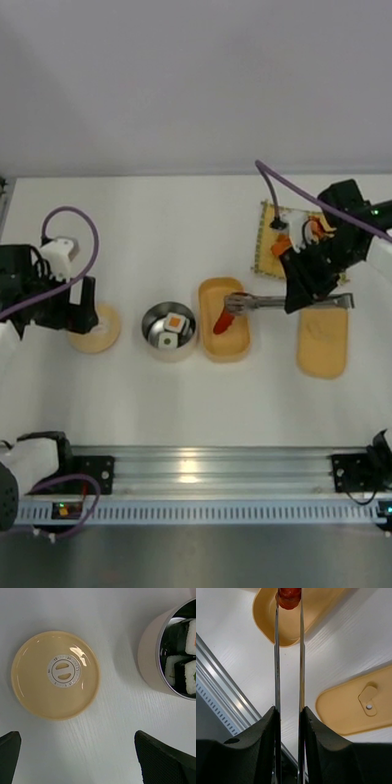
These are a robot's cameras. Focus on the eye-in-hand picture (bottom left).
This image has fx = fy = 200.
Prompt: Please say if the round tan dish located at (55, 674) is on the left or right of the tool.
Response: Left.

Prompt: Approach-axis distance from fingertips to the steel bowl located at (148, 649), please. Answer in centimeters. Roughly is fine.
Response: 13 cm.

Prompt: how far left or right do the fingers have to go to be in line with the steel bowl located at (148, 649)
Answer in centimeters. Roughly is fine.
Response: Right 9 cm.

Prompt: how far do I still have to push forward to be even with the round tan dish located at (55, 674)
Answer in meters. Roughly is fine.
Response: 0.12 m.

